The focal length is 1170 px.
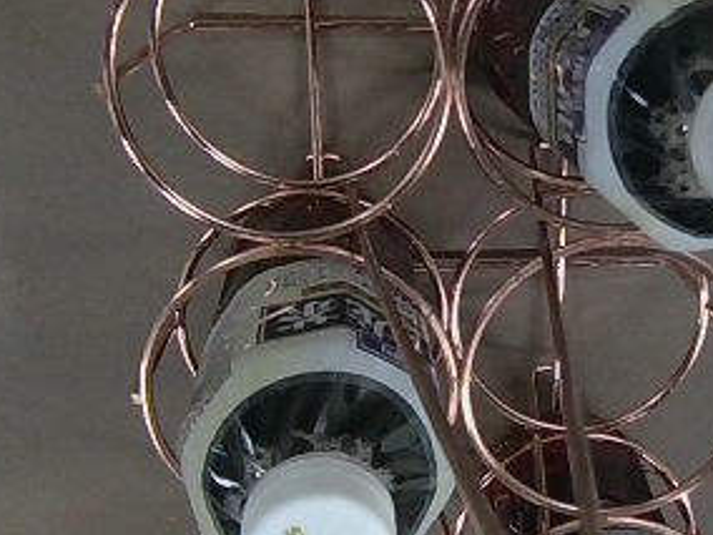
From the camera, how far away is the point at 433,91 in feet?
1.343

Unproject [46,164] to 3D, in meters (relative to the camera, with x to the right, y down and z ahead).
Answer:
(-0.107, -0.036, 0.430)

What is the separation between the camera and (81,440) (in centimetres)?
46.9

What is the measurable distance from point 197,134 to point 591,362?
17.1 cm

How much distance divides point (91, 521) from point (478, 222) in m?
0.196

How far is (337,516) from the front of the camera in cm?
24.7

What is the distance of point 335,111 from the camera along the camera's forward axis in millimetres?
417

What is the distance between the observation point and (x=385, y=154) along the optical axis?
16.44 inches

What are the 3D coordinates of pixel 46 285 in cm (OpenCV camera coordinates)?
(-11.1, 0.7, 44.6)

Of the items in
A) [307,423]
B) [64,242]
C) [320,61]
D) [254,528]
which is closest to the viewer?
[254,528]

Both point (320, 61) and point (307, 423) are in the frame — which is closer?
point (307, 423)

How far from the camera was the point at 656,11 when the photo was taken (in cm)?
24.3

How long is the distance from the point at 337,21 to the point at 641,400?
188 millimetres

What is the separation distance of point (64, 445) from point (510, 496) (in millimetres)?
173

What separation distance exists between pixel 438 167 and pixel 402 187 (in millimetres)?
17

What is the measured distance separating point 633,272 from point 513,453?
0.273 ft

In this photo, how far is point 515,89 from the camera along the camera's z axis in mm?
379

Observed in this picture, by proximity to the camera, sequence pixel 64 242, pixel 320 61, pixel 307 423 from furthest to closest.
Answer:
pixel 64 242 → pixel 320 61 → pixel 307 423

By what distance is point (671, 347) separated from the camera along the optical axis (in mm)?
444

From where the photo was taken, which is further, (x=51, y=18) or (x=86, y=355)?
(x=86, y=355)

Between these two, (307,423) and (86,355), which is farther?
(86,355)

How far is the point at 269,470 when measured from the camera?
10.03 inches

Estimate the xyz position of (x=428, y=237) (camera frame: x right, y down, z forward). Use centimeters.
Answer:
(2.6, -1.1, 43.3)
